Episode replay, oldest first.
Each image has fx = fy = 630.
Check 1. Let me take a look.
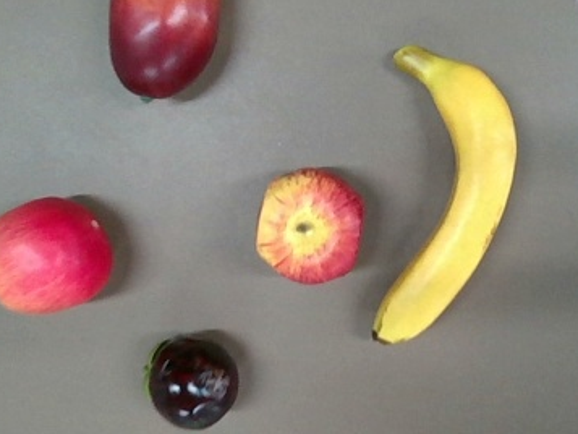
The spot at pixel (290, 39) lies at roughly 41.8 cm from the camera.
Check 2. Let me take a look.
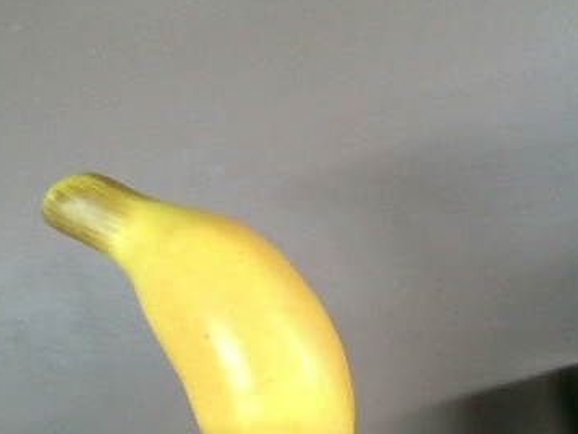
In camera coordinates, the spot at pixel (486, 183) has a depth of 31.0 cm.
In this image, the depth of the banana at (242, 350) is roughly 13.8 cm.
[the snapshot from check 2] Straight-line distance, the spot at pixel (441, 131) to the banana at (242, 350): 20.8 cm.
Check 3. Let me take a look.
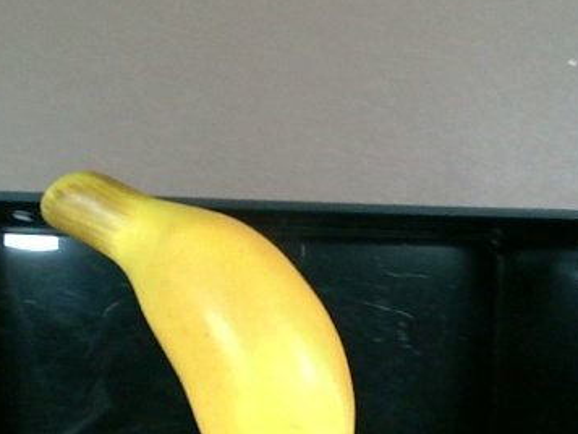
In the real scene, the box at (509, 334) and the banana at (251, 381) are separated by 24.1 cm, point to point.
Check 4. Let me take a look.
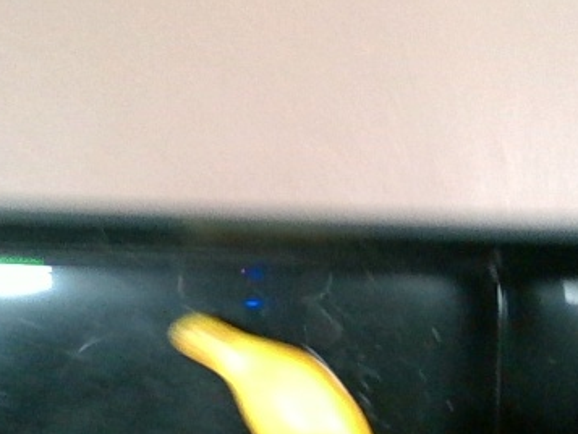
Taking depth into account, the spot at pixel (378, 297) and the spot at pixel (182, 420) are 9.1 cm apart.
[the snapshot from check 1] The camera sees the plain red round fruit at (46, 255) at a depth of 38.5 cm.
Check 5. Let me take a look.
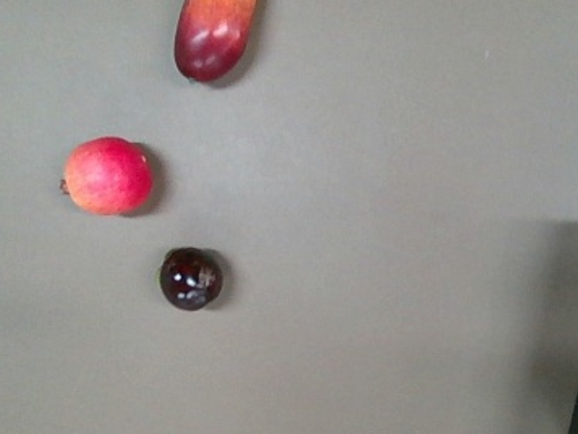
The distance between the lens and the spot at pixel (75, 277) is 66.8 cm.
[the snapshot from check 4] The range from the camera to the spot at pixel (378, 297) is 25.1 cm.
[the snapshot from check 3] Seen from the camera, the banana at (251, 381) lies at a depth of 14.1 cm.
